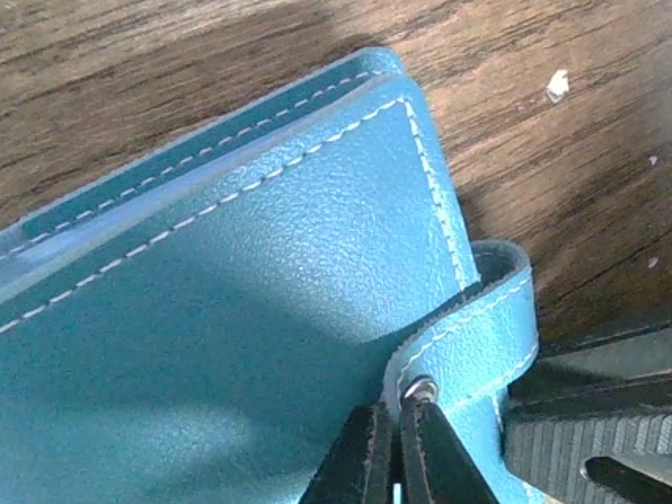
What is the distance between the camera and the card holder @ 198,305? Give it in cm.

7.8

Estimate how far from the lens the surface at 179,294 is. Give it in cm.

7.6

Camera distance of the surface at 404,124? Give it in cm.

8.2

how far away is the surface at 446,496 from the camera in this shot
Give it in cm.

6.5

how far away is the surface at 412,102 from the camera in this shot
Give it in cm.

8.2

